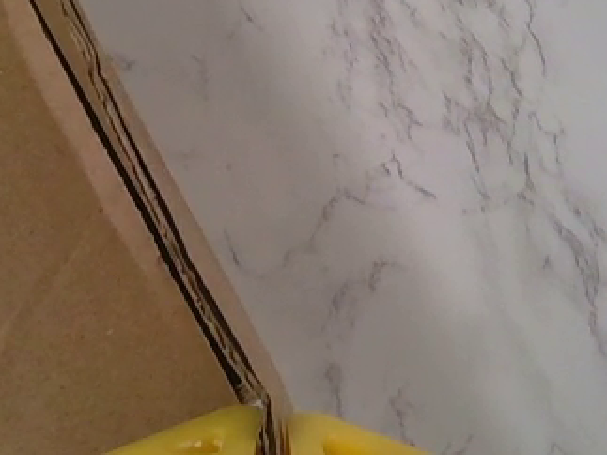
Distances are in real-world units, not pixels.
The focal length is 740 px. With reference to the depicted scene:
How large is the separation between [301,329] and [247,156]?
82 mm

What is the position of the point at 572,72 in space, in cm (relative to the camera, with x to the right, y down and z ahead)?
(14.8, -8.6, 40.8)

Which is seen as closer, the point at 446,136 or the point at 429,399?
the point at 429,399

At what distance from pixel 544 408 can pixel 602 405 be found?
0.094 feet

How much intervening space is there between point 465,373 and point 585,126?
15.9cm

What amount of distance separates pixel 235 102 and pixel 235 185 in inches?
1.72

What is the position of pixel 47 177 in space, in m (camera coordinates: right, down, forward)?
(-0.045, -0.009, 0.127)

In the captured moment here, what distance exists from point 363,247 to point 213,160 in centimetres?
7.7

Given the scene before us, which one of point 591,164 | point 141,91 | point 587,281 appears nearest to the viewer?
point 141,91

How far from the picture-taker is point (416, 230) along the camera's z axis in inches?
13.39

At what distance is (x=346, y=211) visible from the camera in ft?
1.10

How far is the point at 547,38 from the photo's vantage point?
0.41 m

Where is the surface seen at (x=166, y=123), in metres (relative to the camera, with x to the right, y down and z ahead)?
(-0.062, -0.047, 0.329)

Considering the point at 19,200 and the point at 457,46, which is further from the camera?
the point at 457,46

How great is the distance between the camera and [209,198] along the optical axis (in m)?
0.32

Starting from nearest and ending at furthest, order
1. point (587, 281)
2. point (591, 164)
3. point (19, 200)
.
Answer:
1. point (19, 200)
2. point (587, 281)
3. point (591, 164)

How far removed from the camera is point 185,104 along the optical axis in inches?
13.19

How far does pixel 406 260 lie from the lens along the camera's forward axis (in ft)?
1.09

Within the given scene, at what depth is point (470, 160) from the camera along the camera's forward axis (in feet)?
1.20

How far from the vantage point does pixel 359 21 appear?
0.38 metres

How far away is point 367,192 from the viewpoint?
1.121 ft

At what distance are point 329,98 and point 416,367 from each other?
0.13 metres

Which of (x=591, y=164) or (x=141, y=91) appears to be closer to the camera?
(x=141, y=91)
